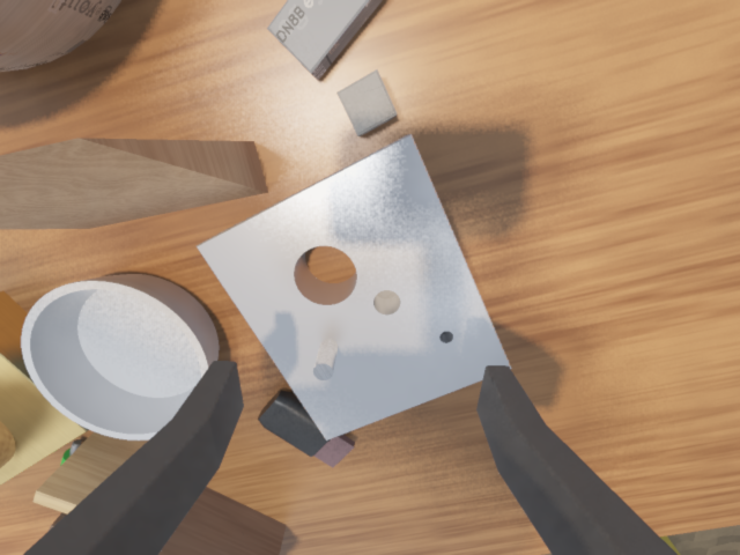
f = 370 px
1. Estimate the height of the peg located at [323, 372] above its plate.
2.1 cm
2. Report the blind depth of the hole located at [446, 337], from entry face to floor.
0.9 cm
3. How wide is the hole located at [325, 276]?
2.8 cm
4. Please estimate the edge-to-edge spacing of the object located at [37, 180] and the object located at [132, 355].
2.5 cm
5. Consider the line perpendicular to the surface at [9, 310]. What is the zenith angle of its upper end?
90°
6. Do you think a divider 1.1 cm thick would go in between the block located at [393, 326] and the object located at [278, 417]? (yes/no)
No
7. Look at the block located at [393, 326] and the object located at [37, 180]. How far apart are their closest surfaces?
0.6 cm
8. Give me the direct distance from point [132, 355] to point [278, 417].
8.9 cm
